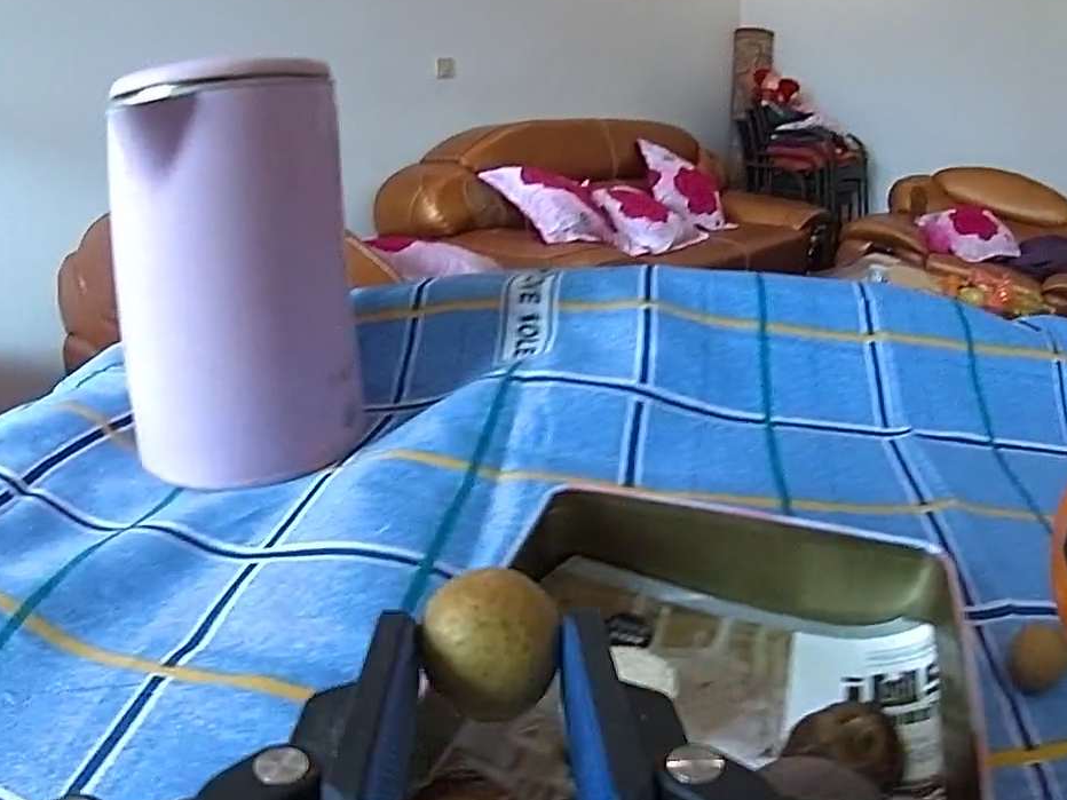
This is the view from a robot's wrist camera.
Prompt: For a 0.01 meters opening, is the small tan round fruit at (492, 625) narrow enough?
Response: No

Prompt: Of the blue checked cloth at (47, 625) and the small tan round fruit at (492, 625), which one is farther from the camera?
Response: The blue checked cloth

